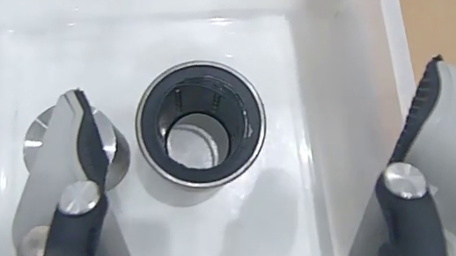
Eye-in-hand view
The physical width of the black bearing sleeve comes out to 5.1 cm.
